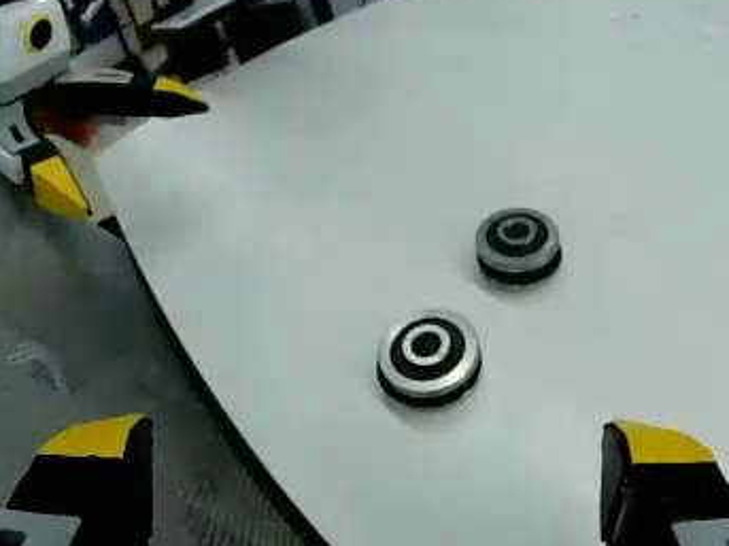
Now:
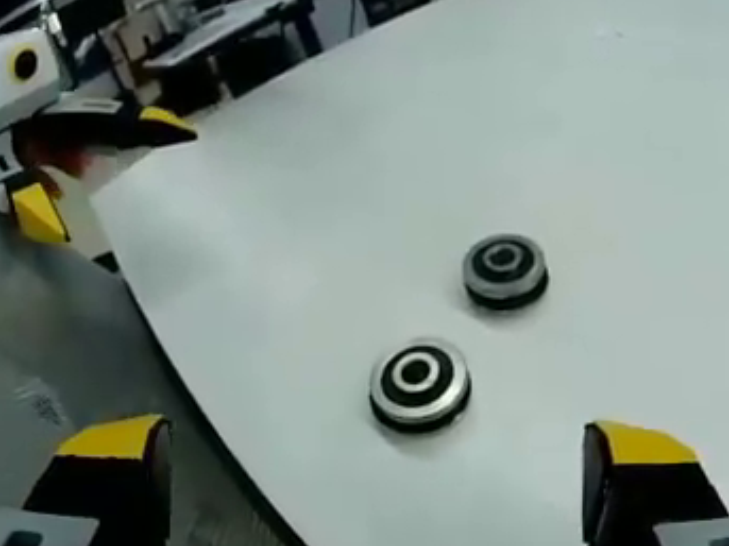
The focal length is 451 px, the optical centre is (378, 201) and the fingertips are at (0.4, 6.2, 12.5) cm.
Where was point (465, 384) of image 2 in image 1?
[476, 359]
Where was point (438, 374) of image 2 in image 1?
[449, 348]
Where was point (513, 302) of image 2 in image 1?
[526, 277]
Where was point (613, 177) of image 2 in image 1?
[627, 157]
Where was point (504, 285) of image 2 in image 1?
[517, 259]
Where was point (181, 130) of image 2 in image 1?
[193, 102]
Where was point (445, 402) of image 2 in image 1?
[455, 377]
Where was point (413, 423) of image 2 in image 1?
[421, 397]
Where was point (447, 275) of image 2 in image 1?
[458, 246]
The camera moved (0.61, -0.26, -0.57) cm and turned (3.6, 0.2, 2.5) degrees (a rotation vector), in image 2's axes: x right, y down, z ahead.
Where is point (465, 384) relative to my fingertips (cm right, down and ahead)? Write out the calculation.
Same point in image 1: (476, 359)
Lens distortion: noticeable, but triangulation still works here
Corrected for the turn = (476, 359) rotated by (-3.6, -0.2, -2.5) degrees = (484, 387)
Shift in x = 484 - 465 = 19 px
Pixels from centre = 484 - 378 = 106 px
Depth = (focal length * move right - pixels from centre * move ahead) / shift = (451 * 0.61 - 106 * (-0.57)) / 19 = (275.11 - (-60.42)) / 19 = 335.53 / 19 = 17.7 cm
Right of the camera ≈ 3.7 cm
Down from the camera ≈ 7.7 cm
From the fingertips = (right, down, depth) - fingertips = (3.7, 7.7, 17.7) - (0.4, 6.2, 12.5) = (3.3, 1.5, 5.2) cm
Between the fingers? no
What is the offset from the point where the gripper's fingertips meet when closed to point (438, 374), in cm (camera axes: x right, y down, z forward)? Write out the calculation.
Same point in image 1: (449, 348)
Lens distortion: small
Corrected for the turn = (449, 348) rotated by (-3.6, -0.2, -2.5) degrees = (456, 377)
Shift in x = 456 - 438 = 18 px
Pixels from centre = 456 - 378 = 78 px
Depth = (focal length * move right - pixels from centre * move ahead) / shift = (451 * 0.61 - 78 * (-0.57)) / 18 = (275.11 - (-44.46)) / 18 = 319.57 / 18 = 17.8 cm
Right of the camera ≈ 2.5 cm
Down from the camera ≈ 7.3 cm
From the fingertips = (right, down, depth) - fingertips = (2.5, 7.3, 17.8) - (0.4, 6.2, 12.5) = (2.1, 1.1, 5.3) cm
Between the fingers? no
